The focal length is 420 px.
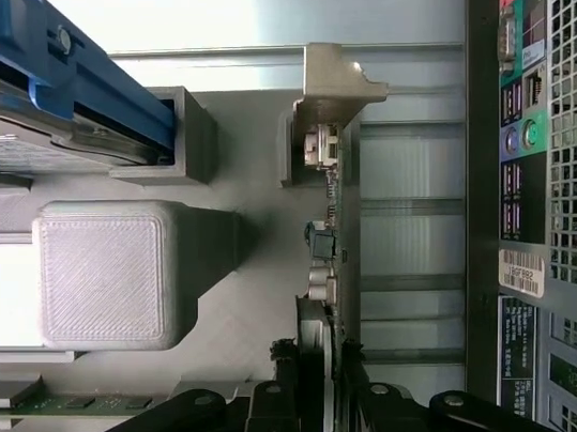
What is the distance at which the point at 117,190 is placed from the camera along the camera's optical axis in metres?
0.22

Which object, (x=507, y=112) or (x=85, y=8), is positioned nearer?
(x=507, y=112)

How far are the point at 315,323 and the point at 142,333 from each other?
0.244 ft

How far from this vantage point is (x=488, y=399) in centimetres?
20.3

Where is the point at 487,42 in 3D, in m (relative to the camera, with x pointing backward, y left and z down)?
(-0.199, -0.093, -0.082)

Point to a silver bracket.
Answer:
(330, 79)

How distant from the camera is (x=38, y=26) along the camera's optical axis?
0.276 ft

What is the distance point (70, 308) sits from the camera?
76mm

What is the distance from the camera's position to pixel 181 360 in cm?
21.8

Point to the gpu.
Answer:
(327,241)

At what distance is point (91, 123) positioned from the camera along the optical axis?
4.68 inches

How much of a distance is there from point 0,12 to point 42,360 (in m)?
0.19

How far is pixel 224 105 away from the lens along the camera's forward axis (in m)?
0.22

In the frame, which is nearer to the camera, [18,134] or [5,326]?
[18,134]

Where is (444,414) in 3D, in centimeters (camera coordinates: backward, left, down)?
(-9.4, -3.6, 4.6)

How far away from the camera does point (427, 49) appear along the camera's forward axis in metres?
0.22

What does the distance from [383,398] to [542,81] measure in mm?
140

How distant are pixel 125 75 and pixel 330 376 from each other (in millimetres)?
115
